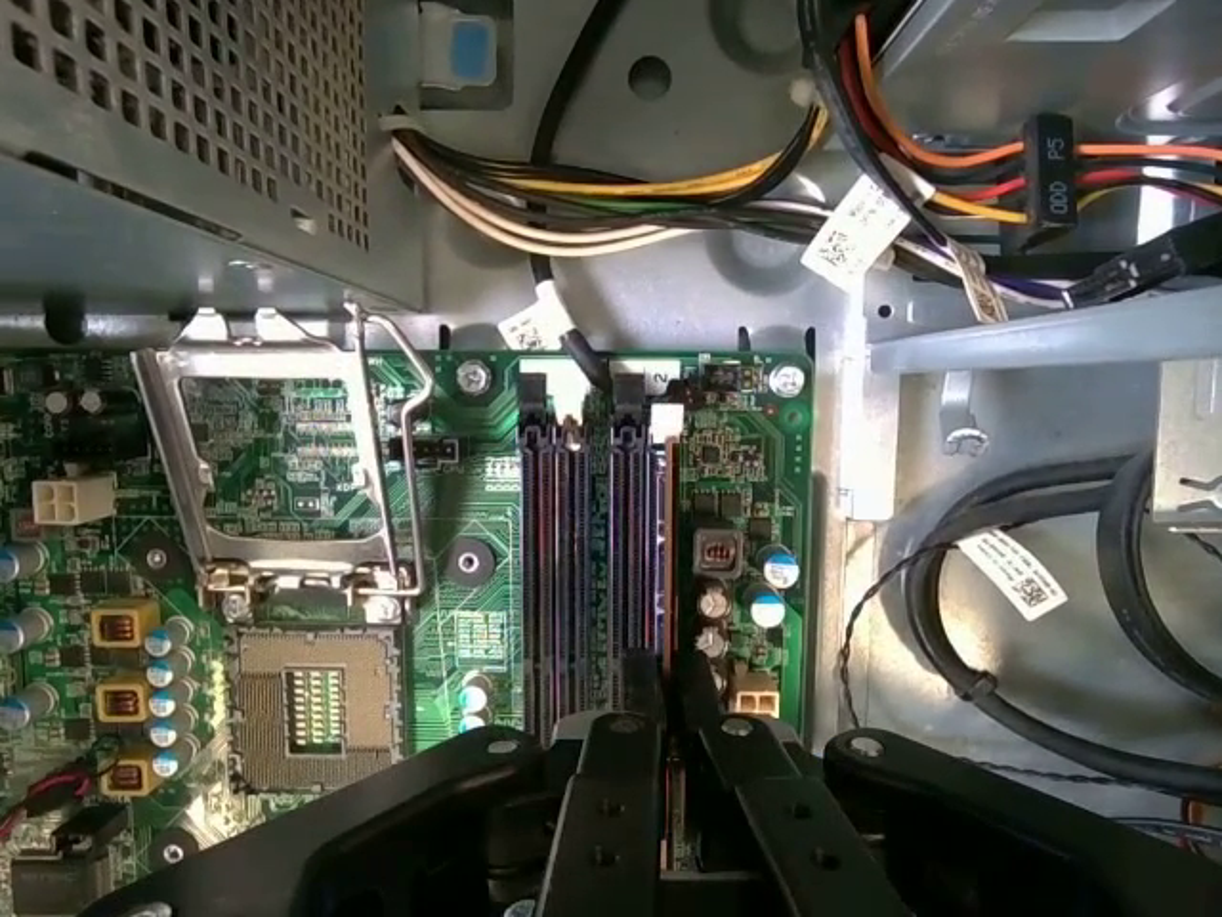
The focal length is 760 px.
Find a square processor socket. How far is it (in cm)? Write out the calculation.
Position in the image: (316, 696)
Edges: (233, 710), (396, 710)
Size in pixels = 396 - 233 = 163 px
Actual size ~ 3.9 cm
Distance = focal length * actual size / size in pixels = 760 * 3.9 / 163 = 18.2 cm
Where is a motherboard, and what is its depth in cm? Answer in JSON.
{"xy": [291, 568], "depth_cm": 17.2}
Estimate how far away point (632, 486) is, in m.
0.163
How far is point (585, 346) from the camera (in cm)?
16.8
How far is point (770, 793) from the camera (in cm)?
9.4
